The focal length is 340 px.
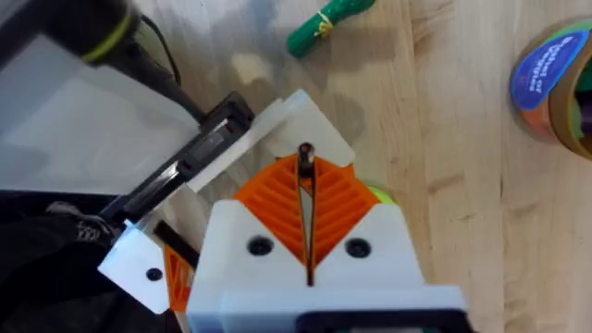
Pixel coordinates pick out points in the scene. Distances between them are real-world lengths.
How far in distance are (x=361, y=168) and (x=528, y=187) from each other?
0.216 meters

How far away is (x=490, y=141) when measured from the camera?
403mm

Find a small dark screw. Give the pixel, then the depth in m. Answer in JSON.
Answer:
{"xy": [304, 153], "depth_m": 0.201}

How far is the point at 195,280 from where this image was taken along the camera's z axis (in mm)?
125

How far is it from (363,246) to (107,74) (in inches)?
4.89

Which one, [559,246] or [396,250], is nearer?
[396,250]

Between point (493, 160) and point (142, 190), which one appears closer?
point (142, 190)

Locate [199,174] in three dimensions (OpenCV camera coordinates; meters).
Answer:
(-0.057, 0.007, 0.193)

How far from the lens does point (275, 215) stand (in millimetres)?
162

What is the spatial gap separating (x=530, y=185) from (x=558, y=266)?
141 millimetres

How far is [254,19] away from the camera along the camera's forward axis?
0.353 metres

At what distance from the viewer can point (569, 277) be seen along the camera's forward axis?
1.557 ft

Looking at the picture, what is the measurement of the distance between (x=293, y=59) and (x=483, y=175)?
0.270 m

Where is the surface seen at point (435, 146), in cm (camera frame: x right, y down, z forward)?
(16.0, -1.8, 40.3)

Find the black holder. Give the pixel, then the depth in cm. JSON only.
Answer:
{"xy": [208, 149], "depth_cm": 19.0}

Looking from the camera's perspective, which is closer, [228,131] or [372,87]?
[228,131]

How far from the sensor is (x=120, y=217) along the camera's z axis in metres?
0.204

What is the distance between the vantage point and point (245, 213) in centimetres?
15.4

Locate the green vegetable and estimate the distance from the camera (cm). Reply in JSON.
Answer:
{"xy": [328, 21], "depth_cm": 33.0}

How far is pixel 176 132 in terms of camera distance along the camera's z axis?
0.588 feet
